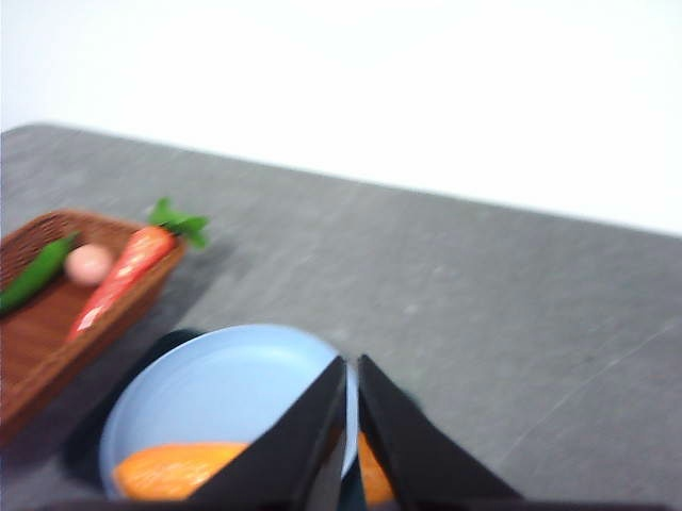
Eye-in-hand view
the plate seen at <214, 389> observed depth = 17.3 in
the spot at pixel <20, 401> vs the spot at pixel <298, 129> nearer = the spot at pixel <20, 401>
dist the corn seen at <172, 472> to the plate seen at <214, 389> = 4.4 in
the spot at pixel <175, 219> distance from lens = 20.6 in
the spot at pixel <517, 347>-the corn seen at <172, 472> closer to camera = the corn seen at <172, 472>
more distant of the spot at pixel <355, 52> / the spot at pixel <37, 18> = the spot at pixel <37, 18>
the spot at pixel <5, 291> distance to camera = 19.8 in
